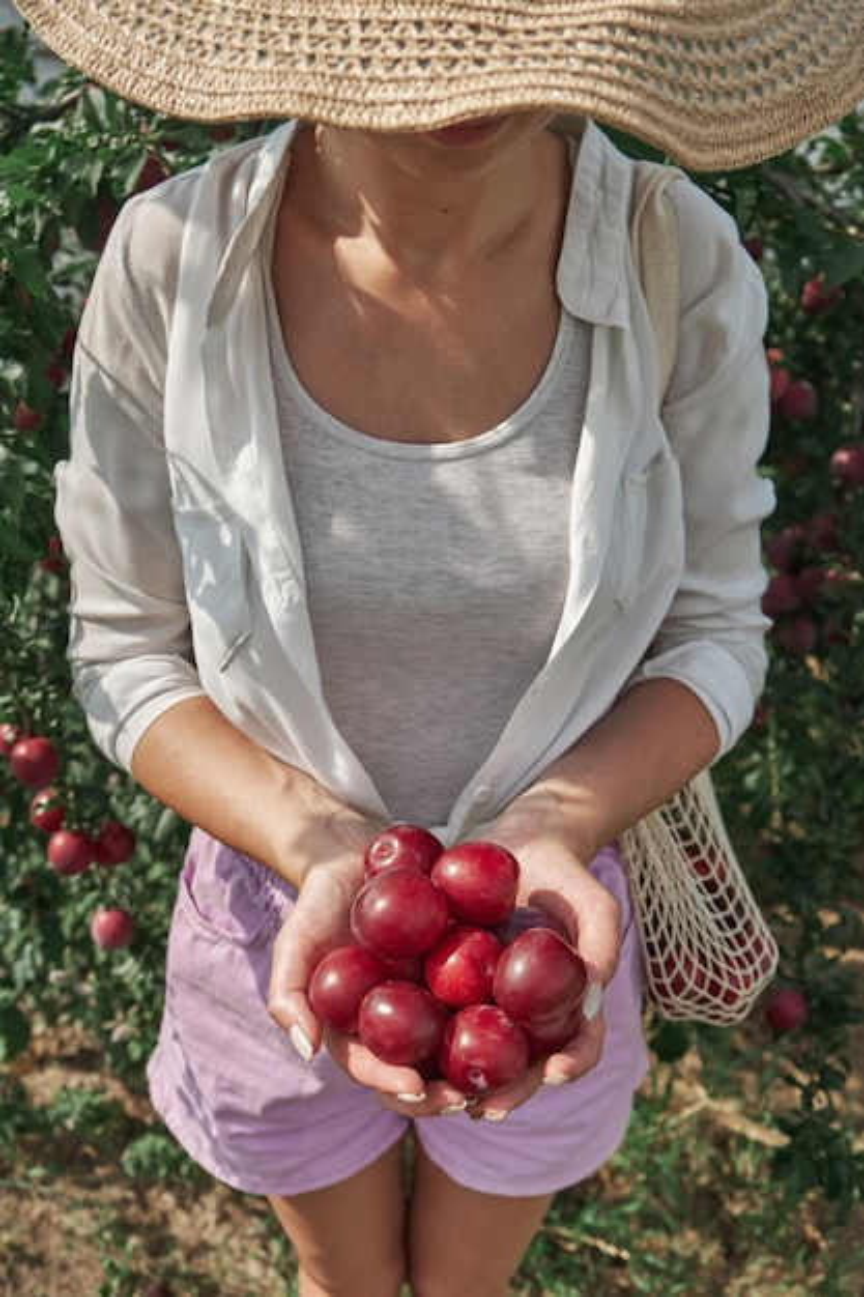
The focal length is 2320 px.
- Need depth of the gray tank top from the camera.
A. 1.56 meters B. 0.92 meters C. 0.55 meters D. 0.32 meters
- A
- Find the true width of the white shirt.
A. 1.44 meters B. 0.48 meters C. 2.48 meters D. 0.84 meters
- B
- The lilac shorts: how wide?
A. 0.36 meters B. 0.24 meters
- A
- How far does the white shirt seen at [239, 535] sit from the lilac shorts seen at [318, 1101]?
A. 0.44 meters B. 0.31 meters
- A
